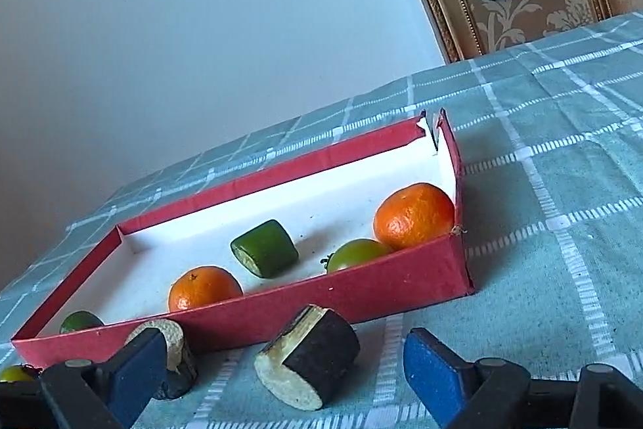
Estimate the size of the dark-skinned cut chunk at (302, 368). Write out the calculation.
True size ≈ 4.4 cm
Edge pixels: (275, 396), (348, 323)
Apparent size = √((348 − 275)² + (396 − 323)²) = 103 px
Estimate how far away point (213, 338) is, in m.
0.258
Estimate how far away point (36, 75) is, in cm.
94.6
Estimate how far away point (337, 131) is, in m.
0.568
